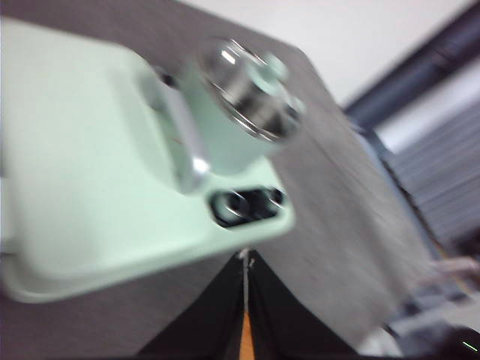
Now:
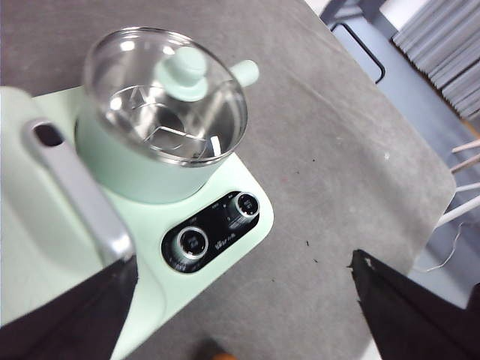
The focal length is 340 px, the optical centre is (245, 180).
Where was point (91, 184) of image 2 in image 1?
[188, 118]
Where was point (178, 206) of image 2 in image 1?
[223, 178]
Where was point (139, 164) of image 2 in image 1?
[218, 122]
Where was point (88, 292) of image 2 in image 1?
on the gripper
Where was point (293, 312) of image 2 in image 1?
hidden
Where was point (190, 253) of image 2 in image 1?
[231, 208]
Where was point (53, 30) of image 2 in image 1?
[149, 36]
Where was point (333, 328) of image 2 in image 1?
hidden
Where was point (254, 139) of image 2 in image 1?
[278, 167]
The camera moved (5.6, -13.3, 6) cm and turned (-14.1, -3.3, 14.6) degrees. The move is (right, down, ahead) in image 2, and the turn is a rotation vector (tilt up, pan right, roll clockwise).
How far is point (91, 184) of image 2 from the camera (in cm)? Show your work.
Same point in image 1: (188, 118)
Lens distortion: small
With the camera's turn undone = (188, 118) rotated by (14.1, 3.3, -14.6) degrees = (179, 43)
Disparity in y = 43 − 184 = -141 px
Pixels from centre = 43 − 180 = -137 px
Depth = (focal length × move down − pixels from centre × move ahead) / disparity = (340 × (-13.3) − (-137) × 6) / (-141) = (-4522 − (-822)) / (-141) = -3700 / (-141) = 26.2 cm
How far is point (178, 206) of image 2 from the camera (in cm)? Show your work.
Same point in image 1: (223, 178)
Lens distortion: small
With the camera's turn undone = (223, 178) rotated by (14.1, 3.3, -14.6) degrees = (231, 97)
Disparity in y = 97 − 206 = -109 px
Pixels from centre = 97 − 180 = -83 px
Depth = (focal length × move down − pixels from centre × move ahead) / disparity = (340 × (-13.3) − (-83) × 6) / (-109) = (-4522 − (-498)) / (-109) = -4024 / (-109) = 36.9 cm
